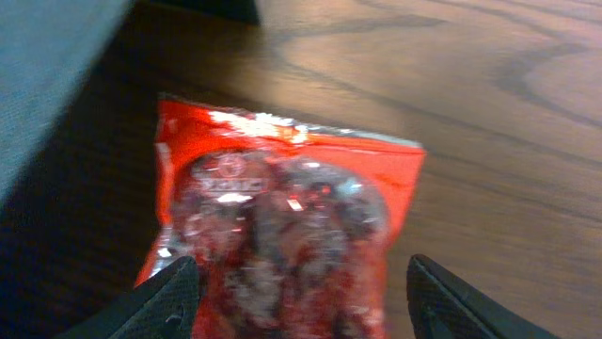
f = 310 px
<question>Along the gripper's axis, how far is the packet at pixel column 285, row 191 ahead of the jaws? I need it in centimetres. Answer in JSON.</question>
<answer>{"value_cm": 2.1}</answer>
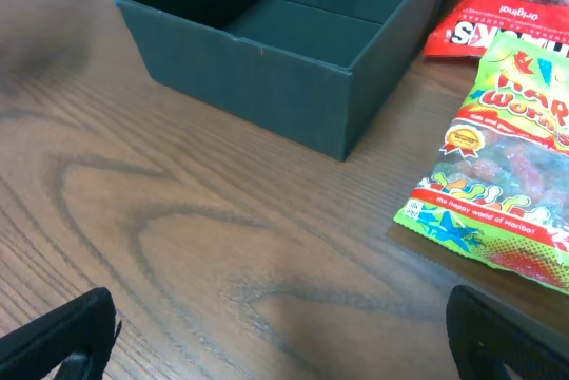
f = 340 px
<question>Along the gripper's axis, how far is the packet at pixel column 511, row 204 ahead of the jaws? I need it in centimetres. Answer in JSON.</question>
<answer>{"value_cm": 10.6}</answer>
